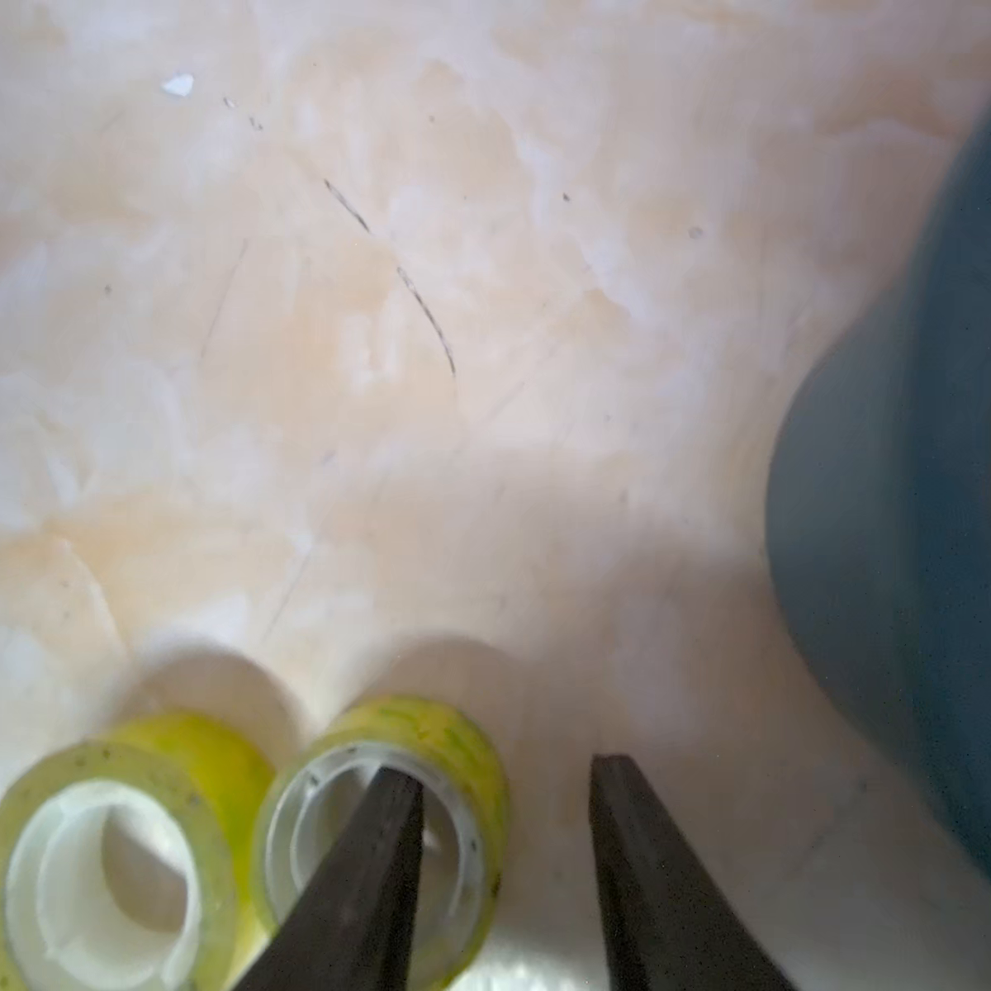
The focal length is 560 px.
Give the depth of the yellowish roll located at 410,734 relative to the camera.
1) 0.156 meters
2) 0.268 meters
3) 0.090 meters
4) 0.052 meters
3)

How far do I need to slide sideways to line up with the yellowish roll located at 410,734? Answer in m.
0.014 meters to the left.

